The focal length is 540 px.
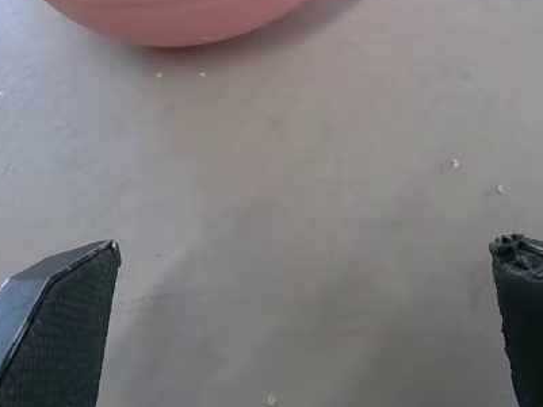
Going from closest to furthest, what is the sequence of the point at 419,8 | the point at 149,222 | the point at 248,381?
the point at 248,381
the point at 149,222
the point at 419,8

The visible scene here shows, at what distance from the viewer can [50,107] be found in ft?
0.565

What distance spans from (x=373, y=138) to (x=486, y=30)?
0.057m

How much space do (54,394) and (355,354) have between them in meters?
0.060

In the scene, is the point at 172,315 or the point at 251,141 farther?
the point at 251,141

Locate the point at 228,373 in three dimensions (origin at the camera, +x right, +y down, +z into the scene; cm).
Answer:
(-0.9, 3.5, 11.0)

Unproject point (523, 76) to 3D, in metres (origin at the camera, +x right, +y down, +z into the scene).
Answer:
(0.071, -0.036, 0.153)

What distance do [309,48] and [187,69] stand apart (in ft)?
0.133

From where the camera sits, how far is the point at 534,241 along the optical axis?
0.093m

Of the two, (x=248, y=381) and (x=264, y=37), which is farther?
(x=264, y=37)

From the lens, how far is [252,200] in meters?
0.138

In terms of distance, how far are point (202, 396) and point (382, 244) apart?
2.06 inches

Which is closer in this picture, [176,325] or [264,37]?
[176,325]

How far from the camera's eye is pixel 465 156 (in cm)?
13.8

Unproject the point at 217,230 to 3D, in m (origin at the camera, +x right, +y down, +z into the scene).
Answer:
(-0.013, 0.007, 0.133)

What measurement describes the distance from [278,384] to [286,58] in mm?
106

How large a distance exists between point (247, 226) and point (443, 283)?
0.048 metres

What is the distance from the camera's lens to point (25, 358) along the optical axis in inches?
2.49

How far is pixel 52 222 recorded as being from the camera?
14.1cm

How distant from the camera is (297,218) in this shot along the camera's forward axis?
0.132m

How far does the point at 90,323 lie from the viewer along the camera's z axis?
85mm

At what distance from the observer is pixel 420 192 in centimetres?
13.2

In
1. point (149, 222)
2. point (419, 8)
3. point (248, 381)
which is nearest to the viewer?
point (248, 381)
